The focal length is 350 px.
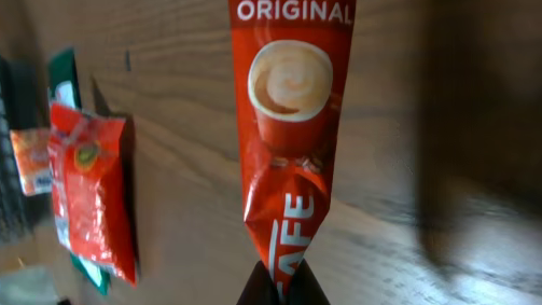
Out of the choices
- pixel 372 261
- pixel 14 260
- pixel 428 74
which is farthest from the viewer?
pixel 14 260

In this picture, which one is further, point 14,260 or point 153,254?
point 14,260

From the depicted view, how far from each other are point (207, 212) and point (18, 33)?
631 mm

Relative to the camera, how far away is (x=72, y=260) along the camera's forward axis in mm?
514

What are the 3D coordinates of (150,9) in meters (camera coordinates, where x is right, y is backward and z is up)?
(-0.080, -0.234, 0.095)

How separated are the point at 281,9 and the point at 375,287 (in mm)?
108

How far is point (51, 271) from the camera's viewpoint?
2.794 feet

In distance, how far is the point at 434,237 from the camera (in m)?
0.110

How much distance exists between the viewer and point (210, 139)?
203 mm

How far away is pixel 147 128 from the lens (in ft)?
0.883

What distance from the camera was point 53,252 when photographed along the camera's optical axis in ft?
2.503

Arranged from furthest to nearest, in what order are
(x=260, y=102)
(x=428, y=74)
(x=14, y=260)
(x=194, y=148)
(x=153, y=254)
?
1. (x=14, y=260)
2. (x=153, y=254)
3. (x=194, y=148)
4. (x=428, y=74)
5. (x=260, y=102)

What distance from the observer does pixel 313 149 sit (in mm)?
73

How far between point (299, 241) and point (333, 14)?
0.156 ft

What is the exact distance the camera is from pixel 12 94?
2.015 ft

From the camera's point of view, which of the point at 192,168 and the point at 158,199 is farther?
the point at 158,199

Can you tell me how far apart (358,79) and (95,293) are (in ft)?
1.746

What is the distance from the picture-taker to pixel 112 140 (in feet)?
0.952

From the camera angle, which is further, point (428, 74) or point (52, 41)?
point (52, 41)

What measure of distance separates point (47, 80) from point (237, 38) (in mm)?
541

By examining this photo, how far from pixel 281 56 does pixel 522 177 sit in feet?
0.235

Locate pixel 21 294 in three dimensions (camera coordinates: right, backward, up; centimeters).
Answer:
(-72.1, -99.6, -41.1)

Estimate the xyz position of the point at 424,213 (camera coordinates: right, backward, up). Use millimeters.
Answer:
(50, -112, -20)
